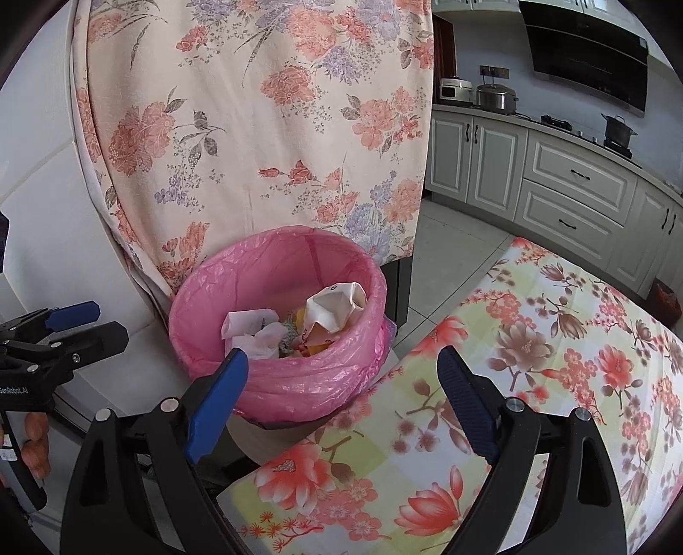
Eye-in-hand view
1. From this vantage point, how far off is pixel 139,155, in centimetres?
Approximately 22.7 cm.
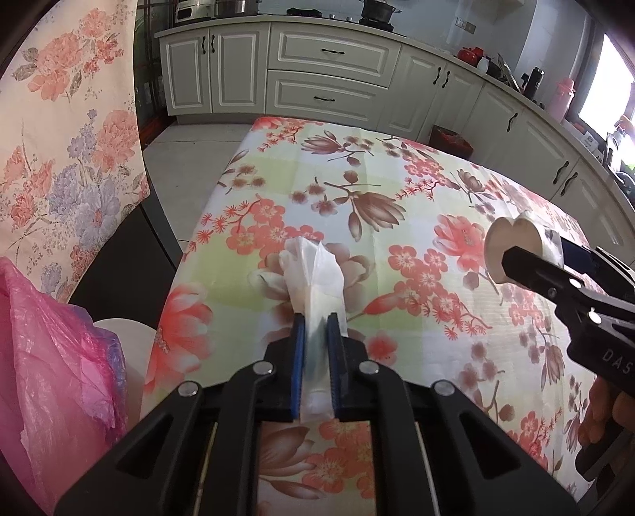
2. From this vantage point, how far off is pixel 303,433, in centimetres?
Approximately 11.8 cm.
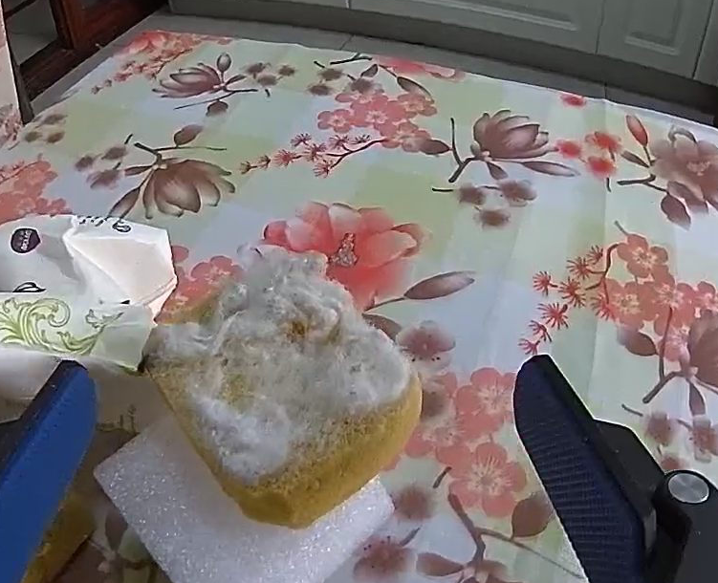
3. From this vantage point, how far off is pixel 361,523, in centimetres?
Approximately 17.1 cm.
